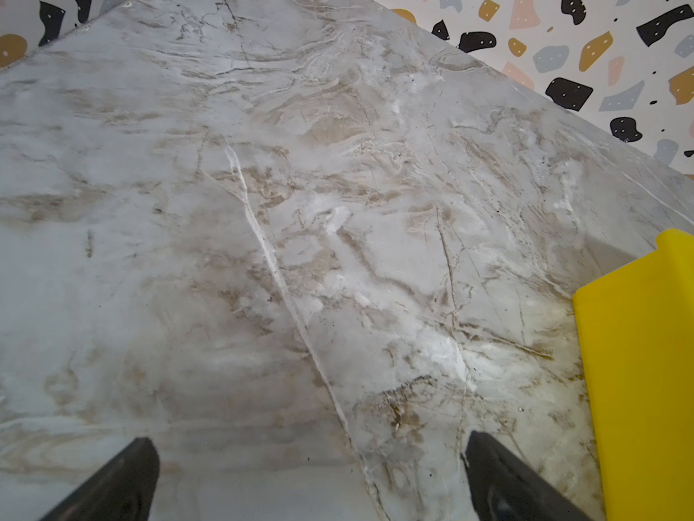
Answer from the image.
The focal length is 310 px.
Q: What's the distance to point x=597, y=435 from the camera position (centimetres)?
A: Its depth is about 21.8 cm.
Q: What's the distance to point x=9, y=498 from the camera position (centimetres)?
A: Its depth is about 10.7 cm.
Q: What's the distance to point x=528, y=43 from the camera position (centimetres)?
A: Its depth is about 45.3 cm.
